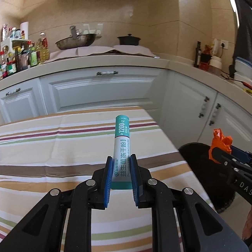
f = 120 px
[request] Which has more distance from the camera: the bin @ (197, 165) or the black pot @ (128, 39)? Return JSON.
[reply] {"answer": "black pot"}
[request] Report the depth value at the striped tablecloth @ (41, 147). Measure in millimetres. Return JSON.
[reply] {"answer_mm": 244}
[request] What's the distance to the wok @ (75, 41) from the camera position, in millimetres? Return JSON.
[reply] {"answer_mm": 584}
